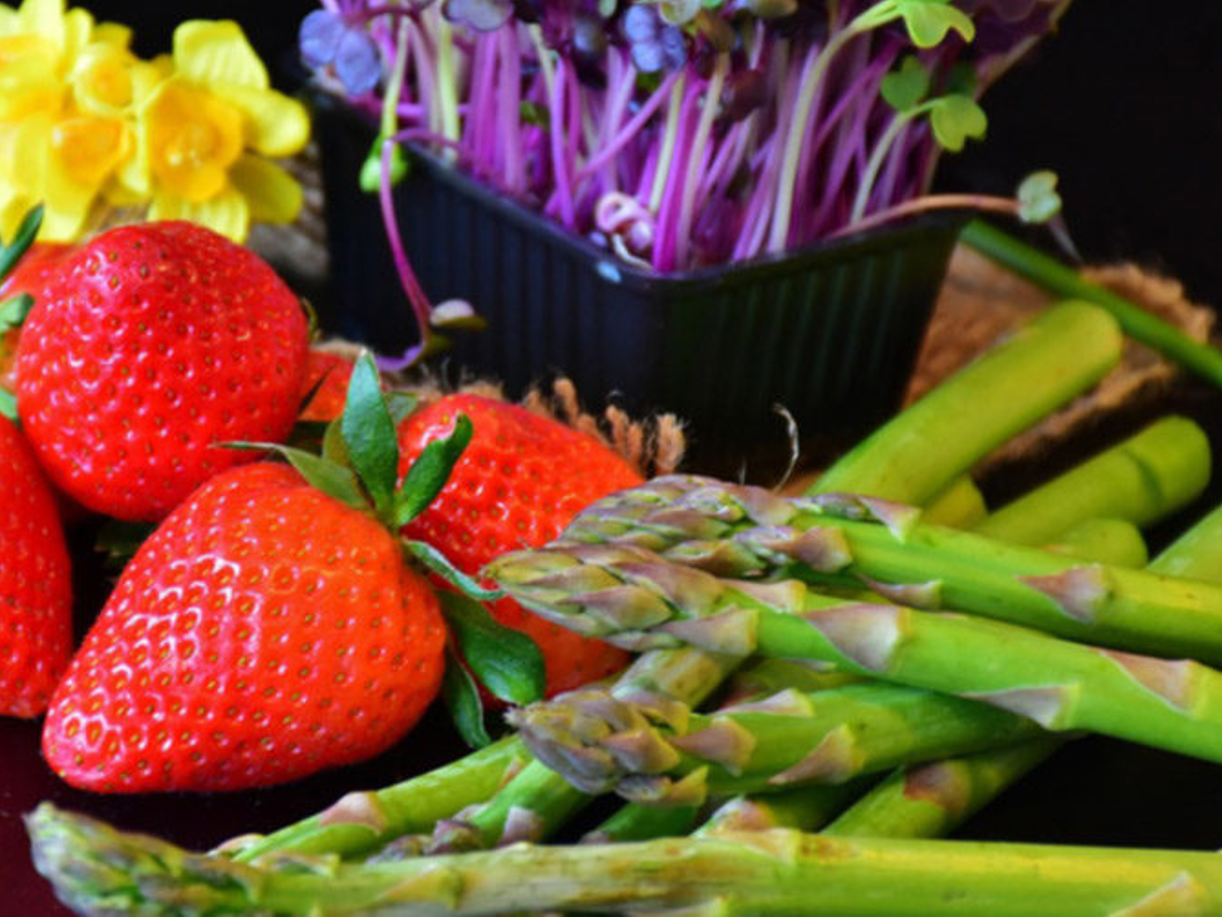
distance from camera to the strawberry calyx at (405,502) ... 385 mm
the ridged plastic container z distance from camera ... 444 mm
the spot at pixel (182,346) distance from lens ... 402 mm
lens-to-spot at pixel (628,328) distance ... 448 mm
